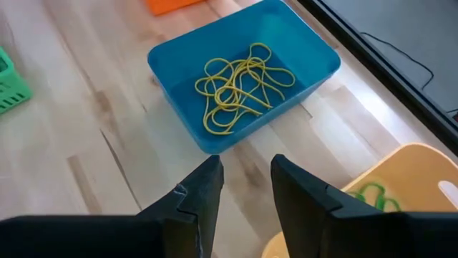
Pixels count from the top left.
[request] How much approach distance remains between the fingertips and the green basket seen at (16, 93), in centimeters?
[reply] roughly 15.9 cm
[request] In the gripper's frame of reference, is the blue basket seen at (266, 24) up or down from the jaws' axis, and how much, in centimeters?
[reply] 7.5 cm up
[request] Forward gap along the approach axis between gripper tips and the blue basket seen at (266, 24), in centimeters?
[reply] roughly 24.7 cm
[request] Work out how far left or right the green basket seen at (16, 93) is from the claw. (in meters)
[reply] 0.247 m to the left
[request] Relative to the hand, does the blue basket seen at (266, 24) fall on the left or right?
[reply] right
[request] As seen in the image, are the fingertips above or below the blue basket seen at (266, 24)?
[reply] below
